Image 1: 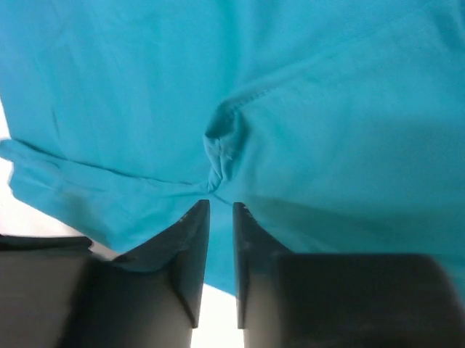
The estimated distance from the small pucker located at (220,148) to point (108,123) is thirteen centimetres.
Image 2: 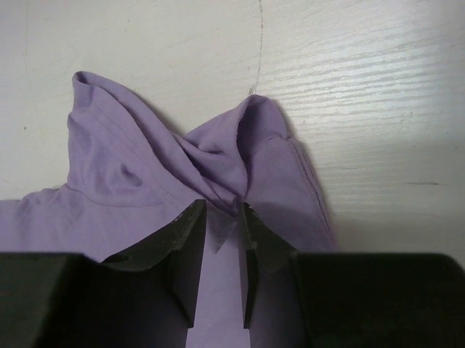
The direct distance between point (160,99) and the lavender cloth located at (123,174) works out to six centimetres.
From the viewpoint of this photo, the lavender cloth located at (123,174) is twenty-one centimetres away.
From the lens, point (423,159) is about twelve centimetres away.
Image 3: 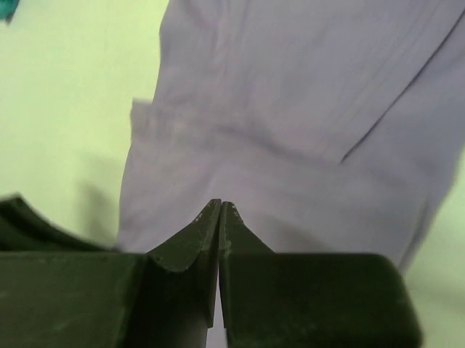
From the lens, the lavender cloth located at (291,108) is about twenty-one centimetres away.
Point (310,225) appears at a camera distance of twenty centimetres.
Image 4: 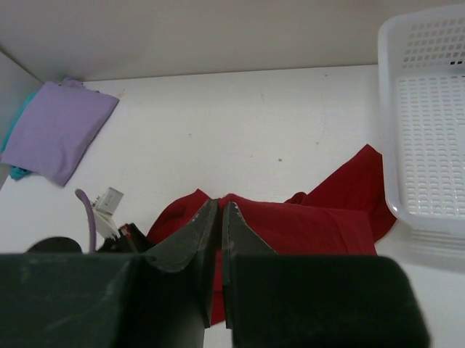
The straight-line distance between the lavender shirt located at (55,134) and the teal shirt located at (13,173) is fifteen centimetres.
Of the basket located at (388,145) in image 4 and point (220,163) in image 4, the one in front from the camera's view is the basket located at (388,145) in image 4.
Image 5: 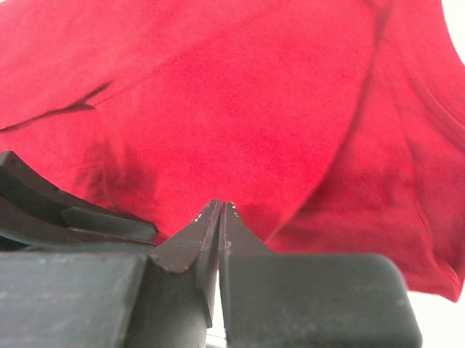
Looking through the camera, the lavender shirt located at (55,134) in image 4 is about sixty-eight centimetres away.
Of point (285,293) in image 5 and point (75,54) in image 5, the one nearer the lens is point (285,293) in image 5.
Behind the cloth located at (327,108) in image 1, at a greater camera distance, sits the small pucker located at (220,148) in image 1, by four centimetres.
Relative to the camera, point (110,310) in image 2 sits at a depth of five centimetres.
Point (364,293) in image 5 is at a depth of three centimetres.
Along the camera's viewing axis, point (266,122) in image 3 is twenty-two centimetres out.
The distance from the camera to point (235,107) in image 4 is sixty-one centimetres.
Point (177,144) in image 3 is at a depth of twenty-seven centimetres.
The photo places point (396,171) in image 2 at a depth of thirteen centimetres.
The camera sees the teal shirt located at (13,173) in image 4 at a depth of seventy-one centimetres.
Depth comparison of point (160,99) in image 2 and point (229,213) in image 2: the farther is point (160,99) in image 2.
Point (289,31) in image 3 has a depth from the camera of twenty-one centimetres.
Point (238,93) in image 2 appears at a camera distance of sixteen centimetres.
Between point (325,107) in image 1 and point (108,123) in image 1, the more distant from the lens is point (108,123) in image 1.
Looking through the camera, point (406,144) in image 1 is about fourteen centimetres away.
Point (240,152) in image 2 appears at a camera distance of sixteen centimetres.
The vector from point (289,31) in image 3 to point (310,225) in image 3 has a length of fourteen centimetres.
